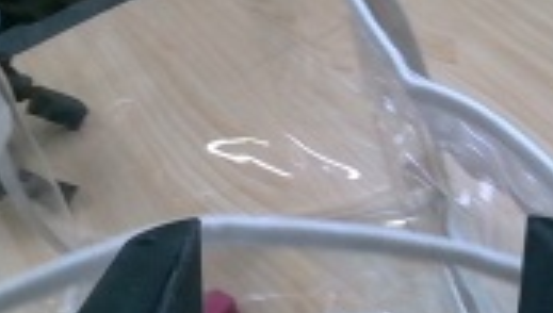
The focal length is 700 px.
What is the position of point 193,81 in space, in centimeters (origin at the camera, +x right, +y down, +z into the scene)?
(-6.4, -5.7, 54.9)

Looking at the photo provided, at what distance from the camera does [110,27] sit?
0.612 metres

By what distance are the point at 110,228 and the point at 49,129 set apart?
0.388 feet

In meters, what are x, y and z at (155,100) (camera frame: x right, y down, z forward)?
(-0.092, -0.042, 0.540)

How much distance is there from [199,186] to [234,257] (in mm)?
66

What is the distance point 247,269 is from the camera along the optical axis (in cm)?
42.3

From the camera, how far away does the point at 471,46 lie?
0.526 metres

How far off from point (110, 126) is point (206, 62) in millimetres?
92

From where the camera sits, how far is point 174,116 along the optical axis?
0.525 m

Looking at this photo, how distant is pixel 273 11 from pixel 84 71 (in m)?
0.162

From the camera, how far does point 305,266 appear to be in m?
0.417

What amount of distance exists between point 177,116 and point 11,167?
128 millimetres

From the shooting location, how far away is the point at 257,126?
504 mm

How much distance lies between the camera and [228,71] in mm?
550

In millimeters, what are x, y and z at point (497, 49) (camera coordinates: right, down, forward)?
(165, -79, 520)

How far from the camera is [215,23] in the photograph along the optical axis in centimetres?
59.2

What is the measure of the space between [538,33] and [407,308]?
257 mm

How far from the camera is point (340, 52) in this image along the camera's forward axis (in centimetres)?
54.3
